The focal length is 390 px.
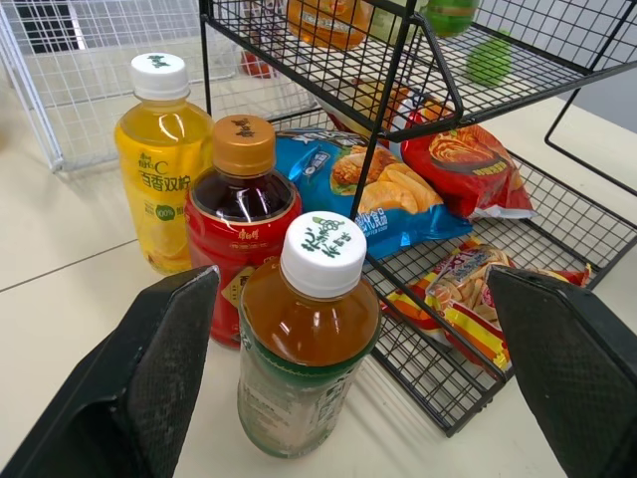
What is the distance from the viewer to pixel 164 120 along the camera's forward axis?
0.221 m

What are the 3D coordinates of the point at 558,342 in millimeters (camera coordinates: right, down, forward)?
(45, 19, 73)

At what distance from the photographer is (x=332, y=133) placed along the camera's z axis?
33.2cm

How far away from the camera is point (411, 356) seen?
0.915ft

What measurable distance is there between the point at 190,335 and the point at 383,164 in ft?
0.805

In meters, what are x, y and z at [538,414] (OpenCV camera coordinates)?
(0.045, 0.036, 0.079)

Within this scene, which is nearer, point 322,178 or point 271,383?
point 271,383

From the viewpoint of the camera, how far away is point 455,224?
0.319 m

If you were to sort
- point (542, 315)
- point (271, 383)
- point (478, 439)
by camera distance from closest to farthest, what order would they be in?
point (542, 315) < point (271, 383) < point (478, 439)

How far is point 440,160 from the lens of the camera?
0.325 meters

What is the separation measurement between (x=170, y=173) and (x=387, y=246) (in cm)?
14.8

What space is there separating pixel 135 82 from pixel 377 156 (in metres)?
0.177

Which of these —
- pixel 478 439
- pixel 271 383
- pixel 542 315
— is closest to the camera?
pixel 542 315

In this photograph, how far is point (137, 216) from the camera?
26.3cm

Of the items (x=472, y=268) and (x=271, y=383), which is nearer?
(x=271, y=383)

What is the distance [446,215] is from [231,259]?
188mm

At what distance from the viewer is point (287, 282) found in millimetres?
147

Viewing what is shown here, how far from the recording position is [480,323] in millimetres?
256

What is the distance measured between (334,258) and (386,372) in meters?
0.161

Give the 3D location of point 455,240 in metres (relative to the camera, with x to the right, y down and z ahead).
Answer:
(0.126, 0.000, 0.362)

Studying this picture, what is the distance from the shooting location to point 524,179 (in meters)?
0.463

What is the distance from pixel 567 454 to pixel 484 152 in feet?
1.034

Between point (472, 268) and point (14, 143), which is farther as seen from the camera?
point (14, 143)
